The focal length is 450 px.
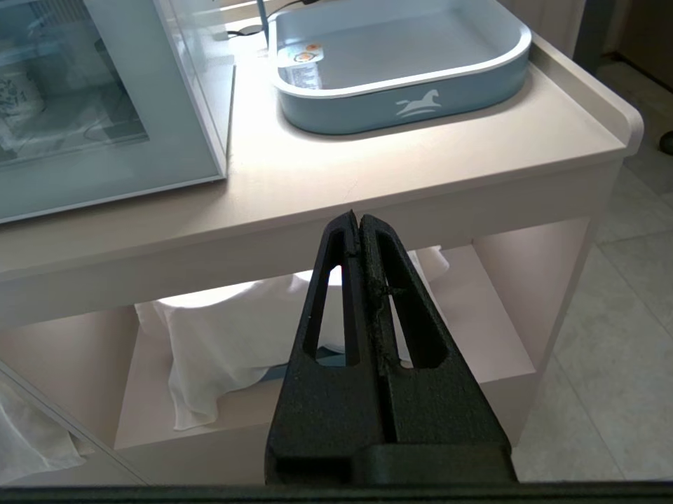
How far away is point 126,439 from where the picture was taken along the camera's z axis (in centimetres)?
85.3

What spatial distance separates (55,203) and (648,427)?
1.347m

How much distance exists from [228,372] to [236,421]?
9.9 cm

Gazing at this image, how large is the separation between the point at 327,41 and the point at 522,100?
36.3cm

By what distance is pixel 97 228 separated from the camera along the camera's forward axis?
1.680ft

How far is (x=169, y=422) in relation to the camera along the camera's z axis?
86.7 centimetres

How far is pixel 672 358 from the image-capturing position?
1238 mm

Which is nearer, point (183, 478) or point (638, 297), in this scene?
point (183, 478)

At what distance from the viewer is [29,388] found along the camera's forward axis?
0.670m

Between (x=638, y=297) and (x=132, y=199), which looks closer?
(x=132, y=199)

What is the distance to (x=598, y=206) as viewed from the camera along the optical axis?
554 mm

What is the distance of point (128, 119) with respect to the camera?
0.464 meters

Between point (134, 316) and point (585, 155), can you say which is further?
point (134, 316)

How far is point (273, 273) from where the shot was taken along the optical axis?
55.0cm

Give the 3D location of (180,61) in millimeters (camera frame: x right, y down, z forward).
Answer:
(-150, -183, 430)

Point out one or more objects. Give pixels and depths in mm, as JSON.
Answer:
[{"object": "blue tray", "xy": [404, 106], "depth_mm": 561}]

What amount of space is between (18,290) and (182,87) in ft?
1.008

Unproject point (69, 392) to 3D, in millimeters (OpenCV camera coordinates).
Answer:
(-454, 238, 748)
